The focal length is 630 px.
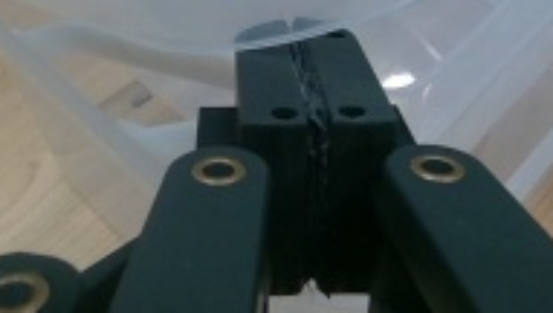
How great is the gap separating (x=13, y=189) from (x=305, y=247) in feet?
0.712

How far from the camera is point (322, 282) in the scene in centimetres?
9.6

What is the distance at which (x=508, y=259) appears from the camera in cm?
6.5

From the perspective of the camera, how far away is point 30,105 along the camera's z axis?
29.9 cm

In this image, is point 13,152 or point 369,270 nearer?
point 369,270

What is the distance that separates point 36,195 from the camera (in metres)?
0.272

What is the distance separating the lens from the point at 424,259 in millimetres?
70

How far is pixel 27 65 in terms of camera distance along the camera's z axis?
191mm

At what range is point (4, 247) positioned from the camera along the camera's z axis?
258mm

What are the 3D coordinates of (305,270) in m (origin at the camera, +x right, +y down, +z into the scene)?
(0.004, 0.017, 0.095)

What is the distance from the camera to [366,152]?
0.089 m

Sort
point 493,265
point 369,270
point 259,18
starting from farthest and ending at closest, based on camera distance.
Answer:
point 259,18 → point 369,270 → point 493,265

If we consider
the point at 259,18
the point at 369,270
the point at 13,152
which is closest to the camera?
the point at 369,270

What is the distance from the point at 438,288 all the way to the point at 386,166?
19 millimetres

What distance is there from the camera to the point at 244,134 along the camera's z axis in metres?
0.088

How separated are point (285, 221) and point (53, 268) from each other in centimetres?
3.6

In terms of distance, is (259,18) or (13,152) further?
(13,152)

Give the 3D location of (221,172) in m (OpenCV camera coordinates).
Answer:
(-0.007, 0.002, 0.082)

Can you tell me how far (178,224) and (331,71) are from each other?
43 millimetres

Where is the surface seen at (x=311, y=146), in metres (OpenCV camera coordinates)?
(0.005, -0.002, 0.090)

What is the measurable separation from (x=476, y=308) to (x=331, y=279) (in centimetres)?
3.8

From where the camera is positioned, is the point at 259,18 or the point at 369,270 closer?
the point at 369,270
